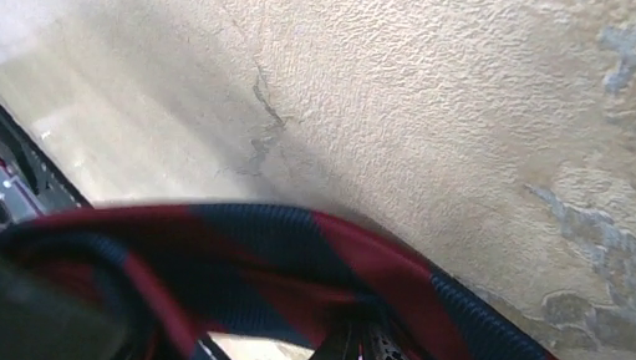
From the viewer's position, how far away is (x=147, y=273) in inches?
5.50

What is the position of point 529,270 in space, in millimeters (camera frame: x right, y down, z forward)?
(39, 17, 95)

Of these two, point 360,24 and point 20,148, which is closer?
point 360,24

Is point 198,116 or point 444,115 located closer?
point 444,115

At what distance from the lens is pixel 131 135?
0.24 metres

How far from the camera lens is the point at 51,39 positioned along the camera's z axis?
0.25 metres

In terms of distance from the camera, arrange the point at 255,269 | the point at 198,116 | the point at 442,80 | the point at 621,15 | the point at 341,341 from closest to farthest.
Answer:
the point at 621,15, the point at 442,80, the point at 341,341, the point at 255,269, the point at 198,116

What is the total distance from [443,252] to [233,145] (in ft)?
0.25

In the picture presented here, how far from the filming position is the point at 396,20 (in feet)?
0.29

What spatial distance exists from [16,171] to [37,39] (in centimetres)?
31.9

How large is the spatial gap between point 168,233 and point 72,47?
0.12m

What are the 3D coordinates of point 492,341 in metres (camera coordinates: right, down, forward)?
(0.037, 0.034, 0.110)

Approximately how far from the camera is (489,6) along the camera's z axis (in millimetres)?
73

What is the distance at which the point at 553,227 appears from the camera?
86 millimetres

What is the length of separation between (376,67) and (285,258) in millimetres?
63

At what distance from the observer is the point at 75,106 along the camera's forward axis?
282mm

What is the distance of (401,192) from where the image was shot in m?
0.11

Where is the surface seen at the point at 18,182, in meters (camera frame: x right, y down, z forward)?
(-0.306, 0.003, 0.581)

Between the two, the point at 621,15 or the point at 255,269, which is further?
the point at 255,269

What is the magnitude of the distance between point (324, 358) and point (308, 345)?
0.04 m

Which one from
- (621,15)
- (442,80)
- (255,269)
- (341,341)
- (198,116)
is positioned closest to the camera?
(621,15)

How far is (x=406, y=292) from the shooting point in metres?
0.12

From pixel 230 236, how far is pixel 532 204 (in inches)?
3.29
